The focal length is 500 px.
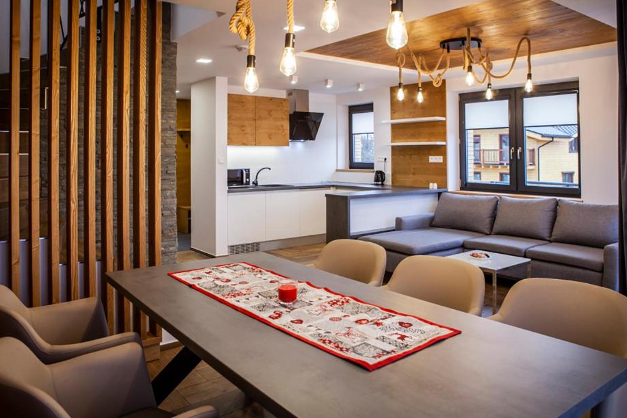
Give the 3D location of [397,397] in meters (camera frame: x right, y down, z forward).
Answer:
(0.20, 0.46, 1.21)

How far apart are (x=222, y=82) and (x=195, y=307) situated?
477 cm

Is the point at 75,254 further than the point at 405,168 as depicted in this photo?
No

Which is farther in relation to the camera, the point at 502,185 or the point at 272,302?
the point at 502,185

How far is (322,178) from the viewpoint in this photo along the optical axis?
8.48 meters

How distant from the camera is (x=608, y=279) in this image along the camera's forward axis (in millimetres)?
4204

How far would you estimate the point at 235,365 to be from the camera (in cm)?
141

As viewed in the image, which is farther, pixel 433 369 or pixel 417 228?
pixel 417 228

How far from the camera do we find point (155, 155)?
3349 mm

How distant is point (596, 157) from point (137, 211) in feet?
15.1

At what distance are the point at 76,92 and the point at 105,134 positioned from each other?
0.30 metres

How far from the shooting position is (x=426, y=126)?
6838 millimetres

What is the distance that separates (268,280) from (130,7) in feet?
6.79

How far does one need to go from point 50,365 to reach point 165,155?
2209 mm

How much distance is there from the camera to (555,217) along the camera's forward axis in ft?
17.5

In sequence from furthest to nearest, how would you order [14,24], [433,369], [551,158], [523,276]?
[551,158] > [523,276] > [14,24] > [433,369]

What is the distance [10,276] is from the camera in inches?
112

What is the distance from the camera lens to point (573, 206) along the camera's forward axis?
5.12 meters

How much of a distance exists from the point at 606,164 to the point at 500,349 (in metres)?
4.49

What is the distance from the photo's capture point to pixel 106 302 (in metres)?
3.25

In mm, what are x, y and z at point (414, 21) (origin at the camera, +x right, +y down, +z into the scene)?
(845, -1571, 4167)

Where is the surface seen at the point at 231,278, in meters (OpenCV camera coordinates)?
(-0.41, 0.35, 2.47)

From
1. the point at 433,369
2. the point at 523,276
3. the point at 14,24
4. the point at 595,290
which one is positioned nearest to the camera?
the point at 433,369
